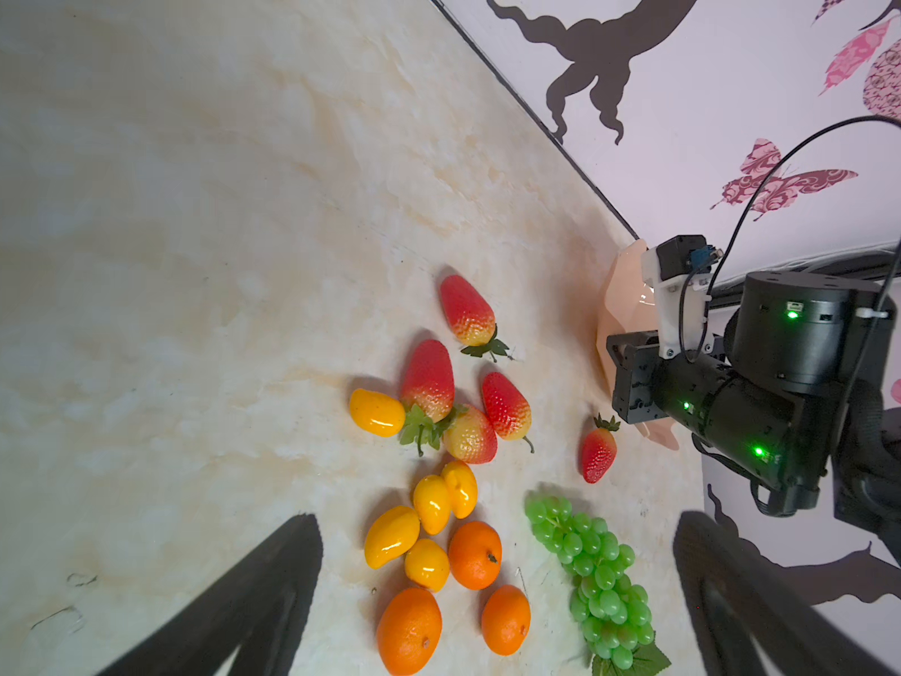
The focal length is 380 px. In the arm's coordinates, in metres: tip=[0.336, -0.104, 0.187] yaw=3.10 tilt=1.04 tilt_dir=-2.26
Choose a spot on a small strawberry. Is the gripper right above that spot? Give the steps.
Small strawberry: at (468, 313)
Where the gripper would land: (272, 487)
Gap right in the image ≈ 0.117 m
Gap up in the image ≈ 0.116 m
Image right, in the arm's axes = (cos(yaw), sin(yaw)) = (cos(3.10), sin(3.10)) = (-0.999, 0.042)
Image up, in the arm's axes = (-sin(yaw), cos(yaw)) = (-0.042, -0.999)
Move = gap right * image right + gap up * image up = 0.117 * (-0.999, 0.042) + 0.116 * (-0.042, -0.999) = (-0.122, -0.111) m
New position = tip + move = (0.336, -0.104) + (-0.122, -0.111) = (0.214, -0.215) m
Length of the move = sqrt((-0.122)^2 + (-0.111)^2) = 0.165 m
Lined up (within 0.02 m)? 0.165 >= 0.02, so no
